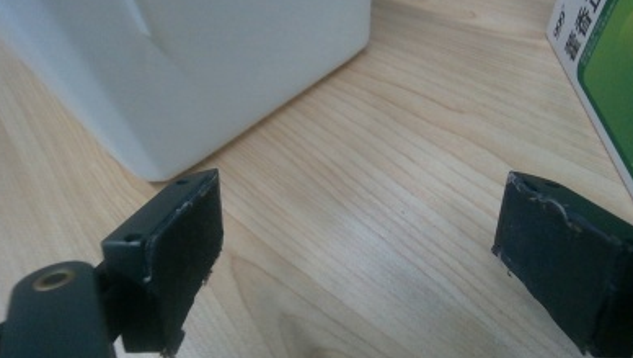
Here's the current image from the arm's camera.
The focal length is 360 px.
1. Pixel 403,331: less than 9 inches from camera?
yes
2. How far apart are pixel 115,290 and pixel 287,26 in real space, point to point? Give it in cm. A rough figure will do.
14 centimetres
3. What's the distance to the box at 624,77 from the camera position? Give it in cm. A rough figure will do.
14 centimetres
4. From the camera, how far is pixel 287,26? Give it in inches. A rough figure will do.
6 inches
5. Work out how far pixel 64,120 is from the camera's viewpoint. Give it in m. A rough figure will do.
0.21 metres
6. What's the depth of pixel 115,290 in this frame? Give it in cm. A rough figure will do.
6 centimetres
